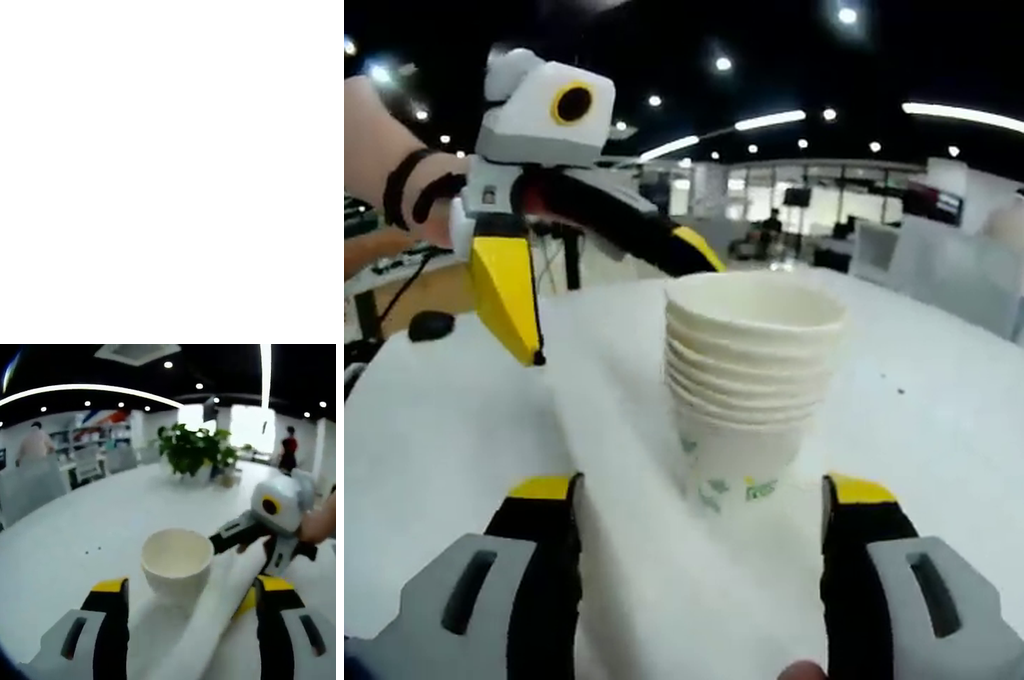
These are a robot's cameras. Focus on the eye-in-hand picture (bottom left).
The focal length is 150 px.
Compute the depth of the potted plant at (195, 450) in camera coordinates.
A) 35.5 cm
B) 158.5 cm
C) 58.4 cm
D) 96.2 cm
C)
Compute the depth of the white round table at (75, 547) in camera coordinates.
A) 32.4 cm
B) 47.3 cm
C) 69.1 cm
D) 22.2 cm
A)
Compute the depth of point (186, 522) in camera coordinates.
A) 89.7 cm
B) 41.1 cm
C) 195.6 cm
B)
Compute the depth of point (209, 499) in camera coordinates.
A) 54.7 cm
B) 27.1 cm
A)
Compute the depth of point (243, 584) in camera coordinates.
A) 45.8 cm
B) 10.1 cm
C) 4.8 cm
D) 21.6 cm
D)
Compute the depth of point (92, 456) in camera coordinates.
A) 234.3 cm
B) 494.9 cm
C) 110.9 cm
A)
